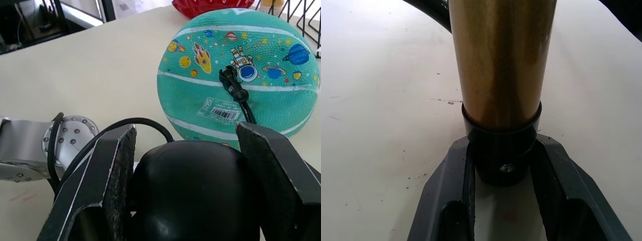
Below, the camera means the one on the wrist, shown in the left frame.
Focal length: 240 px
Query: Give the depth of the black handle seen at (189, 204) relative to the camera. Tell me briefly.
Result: Roughly 6.8cm.
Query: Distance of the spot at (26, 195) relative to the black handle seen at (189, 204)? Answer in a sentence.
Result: The distance is about 28.4cm.
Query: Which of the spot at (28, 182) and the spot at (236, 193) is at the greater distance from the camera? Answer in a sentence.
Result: The spot at (28, 182) lies farther out.
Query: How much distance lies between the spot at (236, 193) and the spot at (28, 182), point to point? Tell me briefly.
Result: roughly 30.2cm
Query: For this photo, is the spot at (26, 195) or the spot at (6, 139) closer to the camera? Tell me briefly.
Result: Closer: the spot at (6, 139)
